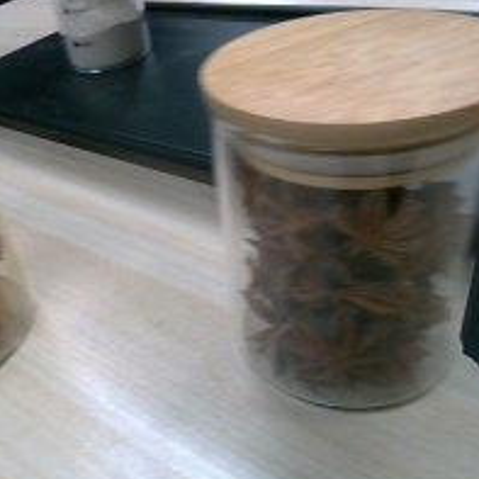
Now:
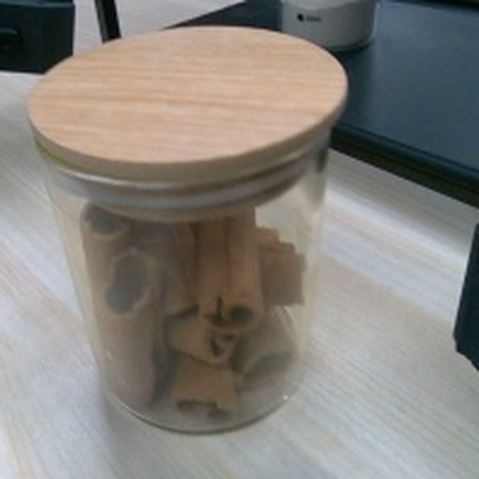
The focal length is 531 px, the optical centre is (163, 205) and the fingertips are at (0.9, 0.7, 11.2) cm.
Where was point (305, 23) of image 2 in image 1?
[81, 48]
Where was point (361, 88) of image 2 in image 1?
[131, 99]
